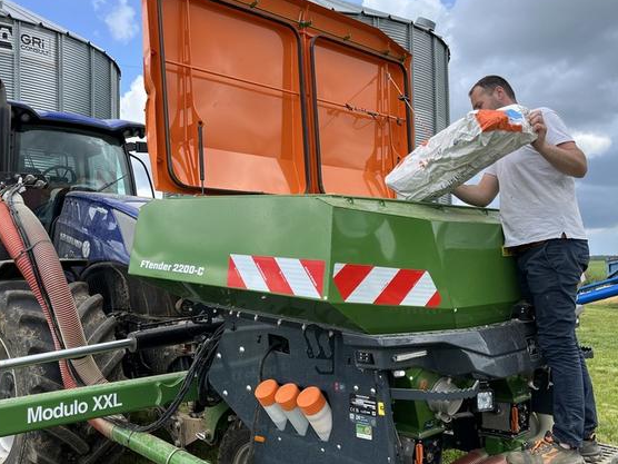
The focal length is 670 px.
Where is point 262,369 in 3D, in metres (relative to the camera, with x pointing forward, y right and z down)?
(2.67, -0.19, 0.55)

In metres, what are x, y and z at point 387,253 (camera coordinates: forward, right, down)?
(2.26, 0.26, 0.07)

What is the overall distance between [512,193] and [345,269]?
40.4 inches

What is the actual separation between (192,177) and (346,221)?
120 cm

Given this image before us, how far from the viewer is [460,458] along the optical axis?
285 cm

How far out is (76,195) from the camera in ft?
13.4

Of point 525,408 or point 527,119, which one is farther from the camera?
point 525,408

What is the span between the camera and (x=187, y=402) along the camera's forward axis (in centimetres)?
305

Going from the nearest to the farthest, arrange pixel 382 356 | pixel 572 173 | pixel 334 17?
pixel 382 356 < pixel 572 173 < pixel 334 17

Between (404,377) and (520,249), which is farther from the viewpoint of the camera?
(520,249)

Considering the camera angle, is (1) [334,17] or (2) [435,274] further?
(1) [334,17]

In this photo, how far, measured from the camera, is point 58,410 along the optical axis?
2.61 m

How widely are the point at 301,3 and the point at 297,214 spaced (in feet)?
6.31

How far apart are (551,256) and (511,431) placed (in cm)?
82

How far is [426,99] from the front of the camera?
10.5 metres

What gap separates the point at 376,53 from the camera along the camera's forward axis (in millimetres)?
4159

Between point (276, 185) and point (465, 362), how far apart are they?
1.60 m

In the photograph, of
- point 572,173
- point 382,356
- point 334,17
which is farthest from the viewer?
point 334,17

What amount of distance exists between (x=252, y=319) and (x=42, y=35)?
1226 centimetres

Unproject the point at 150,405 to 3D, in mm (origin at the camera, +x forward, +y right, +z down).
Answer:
(2861, -683, 748)

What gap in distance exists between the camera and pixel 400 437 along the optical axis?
2415 millimetres

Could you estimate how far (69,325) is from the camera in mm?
3096

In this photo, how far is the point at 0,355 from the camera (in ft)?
11.7
